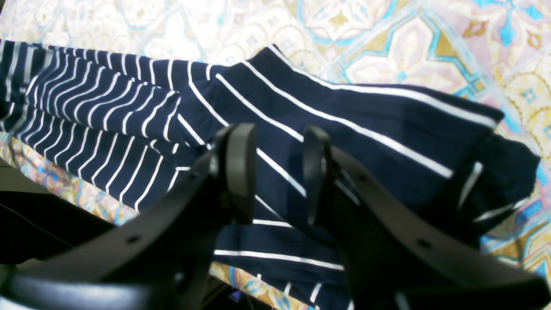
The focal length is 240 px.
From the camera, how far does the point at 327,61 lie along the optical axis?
204 millimetres

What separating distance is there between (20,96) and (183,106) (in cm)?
32.0

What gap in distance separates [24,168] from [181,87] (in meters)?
0.330

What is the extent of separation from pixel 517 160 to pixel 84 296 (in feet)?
0.680

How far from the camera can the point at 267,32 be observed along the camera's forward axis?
22.4cm

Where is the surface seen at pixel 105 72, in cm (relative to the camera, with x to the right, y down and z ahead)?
(-21.3, -10.3, 29.2)

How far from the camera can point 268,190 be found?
17.5 centimetres

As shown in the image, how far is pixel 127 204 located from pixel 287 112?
8.46 inches

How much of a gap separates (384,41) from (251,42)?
0.393ft

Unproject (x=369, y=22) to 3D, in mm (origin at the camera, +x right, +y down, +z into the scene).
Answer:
(77, -110, 194)

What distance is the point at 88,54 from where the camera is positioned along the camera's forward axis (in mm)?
304

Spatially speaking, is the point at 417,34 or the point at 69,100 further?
the point at 69,100

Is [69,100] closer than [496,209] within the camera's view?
No

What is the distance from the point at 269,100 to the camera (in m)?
0.188

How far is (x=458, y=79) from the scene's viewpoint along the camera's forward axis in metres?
0.172

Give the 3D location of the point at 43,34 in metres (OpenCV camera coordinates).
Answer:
(-0.355, -0.185, 0.353)

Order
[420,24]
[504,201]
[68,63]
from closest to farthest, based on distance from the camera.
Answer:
1. [504,201]
2. [420,24]
3. [68,63]

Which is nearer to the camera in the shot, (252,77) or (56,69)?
(252,77)

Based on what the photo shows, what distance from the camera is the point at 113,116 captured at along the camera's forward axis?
0.267 meters

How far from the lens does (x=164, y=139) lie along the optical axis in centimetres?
24.4

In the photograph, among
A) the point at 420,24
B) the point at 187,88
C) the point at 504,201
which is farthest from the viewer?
the point at 187,88

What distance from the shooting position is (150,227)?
0.061 m

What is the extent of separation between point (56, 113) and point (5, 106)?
0.132 m
